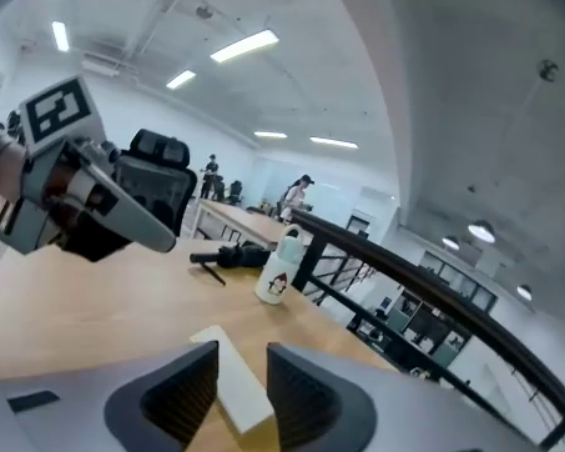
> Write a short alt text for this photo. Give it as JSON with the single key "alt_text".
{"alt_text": "Wrist-level view of gripper jaws over a wooden table in a bright indoor space, with people in the background"}
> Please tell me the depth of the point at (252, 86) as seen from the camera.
4.11 m
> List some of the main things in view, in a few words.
Gripper jaws, wooden table, white bottle, white block-like object, black railing, ceiling lights, people
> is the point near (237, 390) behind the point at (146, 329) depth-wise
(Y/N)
N
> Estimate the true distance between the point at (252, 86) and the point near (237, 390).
5.39 m
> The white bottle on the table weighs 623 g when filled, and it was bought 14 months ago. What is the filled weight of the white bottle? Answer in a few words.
623 g
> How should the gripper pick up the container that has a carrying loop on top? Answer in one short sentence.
Grip it gently around the body and keep it upright in case there is liquid inside.
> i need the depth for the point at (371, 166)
4.89 m
